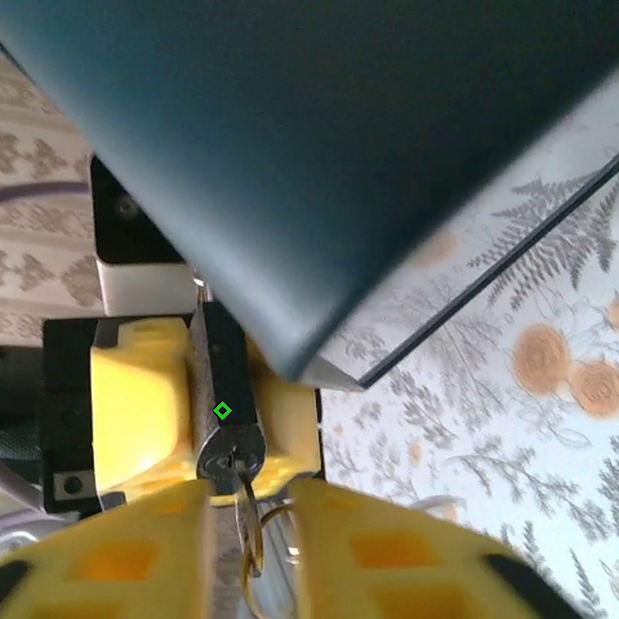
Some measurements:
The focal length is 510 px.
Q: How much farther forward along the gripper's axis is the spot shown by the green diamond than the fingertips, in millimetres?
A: 6 millimetres.
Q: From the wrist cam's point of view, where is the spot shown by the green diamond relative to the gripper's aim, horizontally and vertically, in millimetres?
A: Left by 6 millimetres; up by 16 millimetres.
